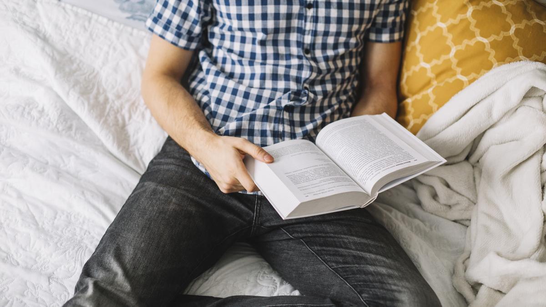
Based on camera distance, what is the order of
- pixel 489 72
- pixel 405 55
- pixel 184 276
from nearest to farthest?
pixel 184 276 → pixel 489 72 → pixel 405 55

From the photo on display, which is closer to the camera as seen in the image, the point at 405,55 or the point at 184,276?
the point at 184,276

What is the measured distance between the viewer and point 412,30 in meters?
1.16

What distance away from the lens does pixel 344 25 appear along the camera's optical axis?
1053 millimetres

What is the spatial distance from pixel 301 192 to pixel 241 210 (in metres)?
0.25

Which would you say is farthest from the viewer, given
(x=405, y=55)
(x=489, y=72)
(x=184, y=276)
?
(x=405, y=55)

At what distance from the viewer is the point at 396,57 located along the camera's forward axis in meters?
1.17

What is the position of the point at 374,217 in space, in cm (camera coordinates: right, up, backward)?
(25, -16, -105)

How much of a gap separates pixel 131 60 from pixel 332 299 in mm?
842

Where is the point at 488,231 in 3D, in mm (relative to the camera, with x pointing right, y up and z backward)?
(473, -172, -916)

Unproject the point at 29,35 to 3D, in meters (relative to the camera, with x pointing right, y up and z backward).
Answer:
(-0.65, 0.32, -1.12)

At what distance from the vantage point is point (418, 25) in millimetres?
1147

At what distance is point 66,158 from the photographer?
1.05m

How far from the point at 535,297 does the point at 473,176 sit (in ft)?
1.08

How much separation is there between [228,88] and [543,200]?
0.74m

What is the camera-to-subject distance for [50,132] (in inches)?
42.3

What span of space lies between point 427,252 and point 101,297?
683 millimetres

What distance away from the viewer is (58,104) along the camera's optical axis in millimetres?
1104

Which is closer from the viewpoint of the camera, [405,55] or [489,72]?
[489,72]

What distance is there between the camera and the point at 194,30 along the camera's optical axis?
1051 millimetres

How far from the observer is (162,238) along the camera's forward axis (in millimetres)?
829

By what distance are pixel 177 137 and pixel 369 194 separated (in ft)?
1.57
